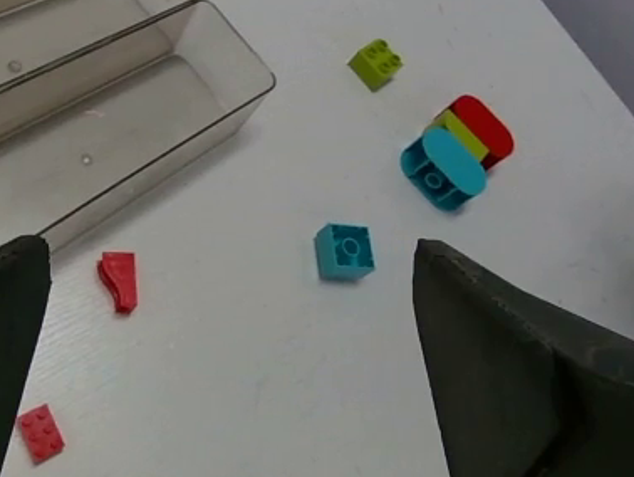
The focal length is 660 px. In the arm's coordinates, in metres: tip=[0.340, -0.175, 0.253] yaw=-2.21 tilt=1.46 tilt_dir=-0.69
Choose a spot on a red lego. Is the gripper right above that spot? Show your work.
Red lego: at (37, 425)
Spot straight below the gripper: (54, 440)
Error right in the image: about -0.010 m
Error up in the image: about 0.006 m
Image right, in the arm's axes = (cos(yaw), sin(yaw)) = (cos(-2.21), sin(-2.21)) = (-0.597, -0.803)
Image up, in the arm's axes = (-sin(yaw), cos(yaw)) = (0.803, -0.597)
Move = error right * image right + error up * image up = -0.010 * (-0.597, -0.803) + 0.006 * (0.803, -0.597) = (0.011, 0.004) m
Target = tip + move = (0.340, -0.175) + (0.011, 0.004) = (0.351, -0.171) m
Distance to move = sqrt(0.011^2 + 0.004^2) = 0.012 m
Lined up (within 0.02 m)? 0.012 < 0.02, so yes
